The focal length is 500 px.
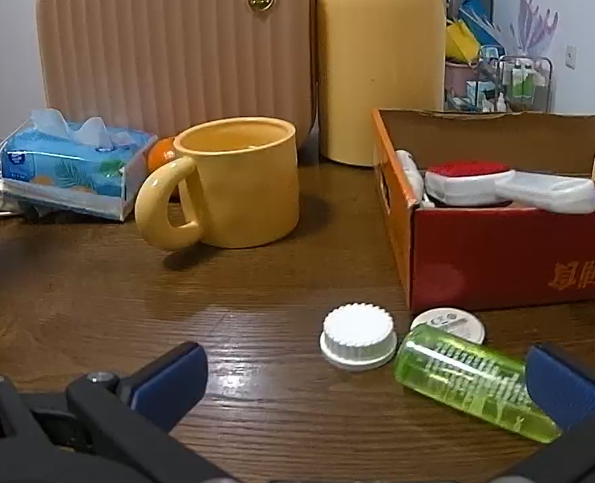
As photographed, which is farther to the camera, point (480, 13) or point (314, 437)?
point (480, 13)

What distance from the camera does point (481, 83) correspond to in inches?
84.37

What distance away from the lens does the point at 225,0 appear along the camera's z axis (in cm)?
44.7

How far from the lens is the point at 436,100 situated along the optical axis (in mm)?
509

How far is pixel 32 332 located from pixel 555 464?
0.321 meters

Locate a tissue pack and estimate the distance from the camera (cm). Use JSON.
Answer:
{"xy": [69, 170], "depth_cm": 41.0}

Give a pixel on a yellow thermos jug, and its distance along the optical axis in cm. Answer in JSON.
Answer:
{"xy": [380, 33], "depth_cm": 45.8}

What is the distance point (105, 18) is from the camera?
45.9 centimetres

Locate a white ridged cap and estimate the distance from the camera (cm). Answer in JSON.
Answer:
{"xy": [358, 337], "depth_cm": 25.7}

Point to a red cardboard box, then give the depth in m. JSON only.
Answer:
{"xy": [591, 256], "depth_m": 0.266}

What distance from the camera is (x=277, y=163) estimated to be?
36.4 centimetres

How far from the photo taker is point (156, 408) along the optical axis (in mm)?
112

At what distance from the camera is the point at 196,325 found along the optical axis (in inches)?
11.87

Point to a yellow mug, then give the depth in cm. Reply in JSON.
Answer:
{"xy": [226, 191], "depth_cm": 35.8}

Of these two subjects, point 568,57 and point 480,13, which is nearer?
point 568,57

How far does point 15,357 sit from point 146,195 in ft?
0.462

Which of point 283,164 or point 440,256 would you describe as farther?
point 283,164

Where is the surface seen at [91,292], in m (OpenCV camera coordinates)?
(-0.150, 0.037, 0.338)

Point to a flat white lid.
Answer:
(447, 327)

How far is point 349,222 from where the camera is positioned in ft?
1.350

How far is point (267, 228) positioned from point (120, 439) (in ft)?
1.013

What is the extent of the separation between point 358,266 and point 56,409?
0.911ft

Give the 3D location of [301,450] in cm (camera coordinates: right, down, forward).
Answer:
(0.0, 9.5, 21.4)
